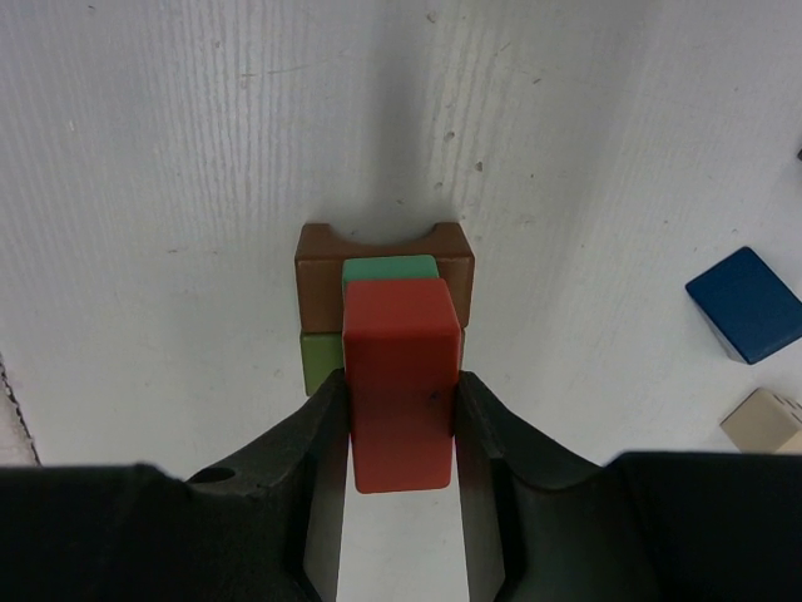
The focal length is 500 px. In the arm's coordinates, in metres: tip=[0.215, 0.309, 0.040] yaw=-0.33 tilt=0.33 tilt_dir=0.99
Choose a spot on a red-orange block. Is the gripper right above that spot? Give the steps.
Red-orange block: pixel (402, 344)
Where the gripper would land: (406, 368)
Gap right in the picture ≈ -0.003 m
Gap up in the picture ≈ 0.020 m
Picture right, in the arm's axes = (cos(yaw), sin(yaw)) = (cos(-0.33), sin(-0.33)) = (0.946, -0.324)
Picture up, in the arm's axes = (-sin(yaw), cos(yaw)) = (0.324, 0.946)
Move = gap right × picture right + gap up × picture up = -0.003 × (0.946, -0.324) + 0.020 × (0.324, 0.946) = (0.004, 0.020) m
Goal = tip + move = (0.215, 0.309) + (0.004, 0.020) = (0.219, 0.329) m
Distance to move = √(0.004² + 0.020²) = 0.02040 m
Lined up (within 0.02 m)? 0.02040 ≥ 0.02, so no
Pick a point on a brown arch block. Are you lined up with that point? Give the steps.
Brown arch block: pixel (321, 251)
Where the gripper would land: (406, 368)
Gap right in the picture ≈ -0.025 m
Gap up in the picture ≈ 0.024 m
Picture right, in the arm's axes = (cos(yaw), sin(yaw)) = (cos(-0.33), sin(-0.33)) = (0.946, -0.324)
Picture up, in the arm's axes = (-sin(yaw), cos(yaw)) = (0.324, 0.946)
Move = gap right × picture right + gap up × picture up = -0.025 × (0.946, -0.324) + 0.024 × (0.324, 0.946) = (-0.016, 0.031) m
Goal = tip + move = (0.215, 0.309) + (-0.016, 0.031) = (0.199, 0.340) m
Distance to move = √((-0.016)² + 0.031²) = 0.035 m
Lined up (within 0.02 m)? 0.035 ≥ 0.02, so no
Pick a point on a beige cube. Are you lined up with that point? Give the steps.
Beige cube: pixel (765, 425)
Where the gripper would land: (406, 368)
Gap right in the picture ≈ 0.179 m
Gap up in the picture ≈ -0.081 m
Picture right, in the arm's axes = (cos(yaw), sin(yaw)) = (cos(-0.33), sin(-0.33)) = (0.946, -0.324)
Picture up, in the arm's axes = (-sin(yaw), cos(yaw)) = (0.324, 0.946)
Move = gap right × picture right + gap up × picture up = 0.179 × (0.946, -0.324) + (-0.081) × (0.324, 0.946) = (0.143, -0.135) m
Goal = tip + move = (0.215, 0.309) + (0.143, -0.135) = (0.358, 0.174) m
Distance to move = √(0.143² + (-0.135)²) = 0.197 m
Lined up (within 0.02 m)? 0.197 ≥ 0.02, so no
